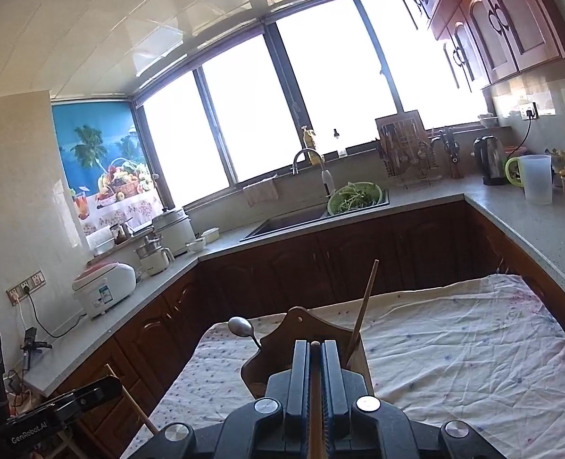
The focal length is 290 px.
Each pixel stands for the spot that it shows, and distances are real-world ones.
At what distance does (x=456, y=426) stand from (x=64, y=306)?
179.9cm

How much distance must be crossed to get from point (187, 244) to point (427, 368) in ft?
5.697

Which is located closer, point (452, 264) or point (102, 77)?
point (452, 264)

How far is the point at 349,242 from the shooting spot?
52.18 inches

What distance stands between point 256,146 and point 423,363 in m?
1.986

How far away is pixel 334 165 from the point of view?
1.770 m

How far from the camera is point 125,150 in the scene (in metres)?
2.121

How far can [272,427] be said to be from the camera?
0.067 metres

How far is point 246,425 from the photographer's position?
0.063 metres

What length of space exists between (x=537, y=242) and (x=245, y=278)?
1357 mm

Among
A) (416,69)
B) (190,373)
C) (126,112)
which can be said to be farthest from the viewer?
(126,112)

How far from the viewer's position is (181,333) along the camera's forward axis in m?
1.355

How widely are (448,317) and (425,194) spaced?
3.034ft

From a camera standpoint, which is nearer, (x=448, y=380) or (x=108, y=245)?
(x=448, y=380)

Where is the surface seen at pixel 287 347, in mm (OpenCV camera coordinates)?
(6, 156, 364)

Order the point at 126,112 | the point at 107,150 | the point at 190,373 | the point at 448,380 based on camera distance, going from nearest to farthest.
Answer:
the point at 448,380 < the point at 190,373 < the point at 107,150 < the point at 126,112

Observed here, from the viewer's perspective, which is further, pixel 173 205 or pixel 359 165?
pixel 173 205

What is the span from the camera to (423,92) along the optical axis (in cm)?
162.3

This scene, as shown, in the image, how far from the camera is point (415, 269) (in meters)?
1.254

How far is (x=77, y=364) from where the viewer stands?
79.2 cm

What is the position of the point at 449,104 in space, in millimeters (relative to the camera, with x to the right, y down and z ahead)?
(1064, -882, 1572)

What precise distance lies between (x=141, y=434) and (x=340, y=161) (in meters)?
1.695

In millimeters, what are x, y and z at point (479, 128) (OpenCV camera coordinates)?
(1209, -701, 1458)
